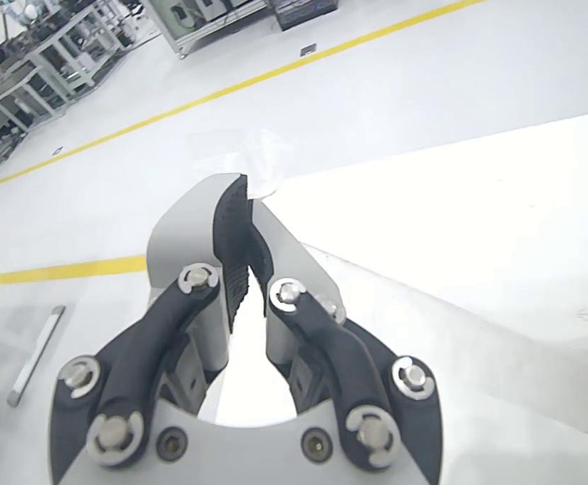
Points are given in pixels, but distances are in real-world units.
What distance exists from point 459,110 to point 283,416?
140.8 centimetres

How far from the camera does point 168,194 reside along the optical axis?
1851 mm

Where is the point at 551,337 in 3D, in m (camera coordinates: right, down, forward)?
(0.253, 0.093, 0.367)

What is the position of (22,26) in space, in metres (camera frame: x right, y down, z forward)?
(-3.459, -2.747, 3.555)

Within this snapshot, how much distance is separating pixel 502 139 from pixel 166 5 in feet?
11.041

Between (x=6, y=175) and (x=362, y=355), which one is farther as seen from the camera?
(x=6, y=175)

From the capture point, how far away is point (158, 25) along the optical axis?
2.865 meters

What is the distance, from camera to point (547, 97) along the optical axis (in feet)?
4.210

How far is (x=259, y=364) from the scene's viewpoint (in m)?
0.462

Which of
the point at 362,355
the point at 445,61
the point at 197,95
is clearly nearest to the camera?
the point at 362,355

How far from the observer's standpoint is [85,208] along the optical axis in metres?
2.138

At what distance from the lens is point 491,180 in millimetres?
486

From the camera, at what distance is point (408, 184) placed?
0.535 meters

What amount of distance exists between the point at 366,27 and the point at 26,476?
2.803 m

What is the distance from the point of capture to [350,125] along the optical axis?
5.241ft

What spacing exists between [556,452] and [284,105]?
188.0cm

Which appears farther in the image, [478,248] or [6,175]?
[6,175]

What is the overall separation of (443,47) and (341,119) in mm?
626

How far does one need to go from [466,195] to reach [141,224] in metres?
1.680

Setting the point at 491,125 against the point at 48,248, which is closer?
the point at 491,125

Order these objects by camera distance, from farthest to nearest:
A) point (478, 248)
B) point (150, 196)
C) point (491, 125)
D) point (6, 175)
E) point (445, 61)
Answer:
point (6, 175) → point (150, 196) → point (445, 61) → point (491, 125) → point (478, 248)

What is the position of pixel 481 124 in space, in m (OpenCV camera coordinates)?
(0.710, -0.445, 1.325)

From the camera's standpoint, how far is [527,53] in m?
1.436
